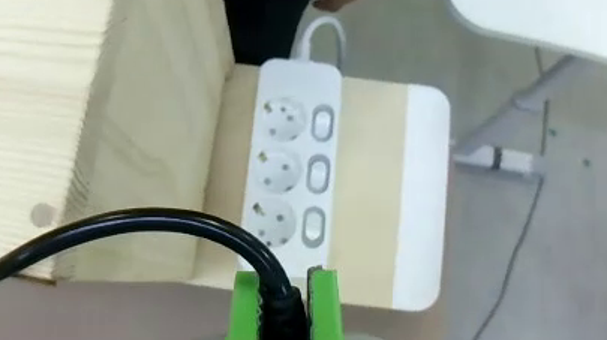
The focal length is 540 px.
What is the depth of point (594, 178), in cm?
143.6
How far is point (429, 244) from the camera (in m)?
0.45
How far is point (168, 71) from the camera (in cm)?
27.3
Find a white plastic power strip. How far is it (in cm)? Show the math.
Pixel: (288, 204)
Opposite edges: (250, 164), (335, 173)
Apparent size = sqrt((335 - 250)**2 + (173 - 164)**2) = 85 px
Actual size ~ 6.7 cm
Distance = focal length * actual size / apparent size = 540 * 6.7 / 85 = 42.6 cm
